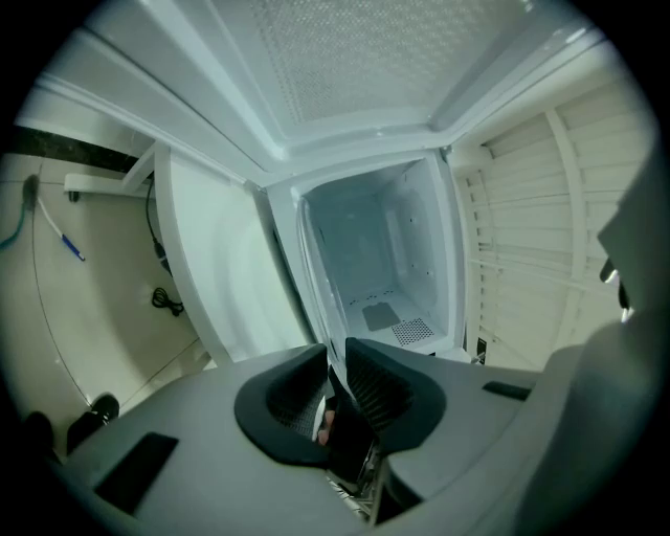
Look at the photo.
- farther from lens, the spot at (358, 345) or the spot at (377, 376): The spot at (358, 345)
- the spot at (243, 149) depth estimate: 106 mm
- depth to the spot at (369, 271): 444 mm
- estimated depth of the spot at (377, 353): 76 mm
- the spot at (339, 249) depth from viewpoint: 430 mm
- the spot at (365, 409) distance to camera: 73 mm
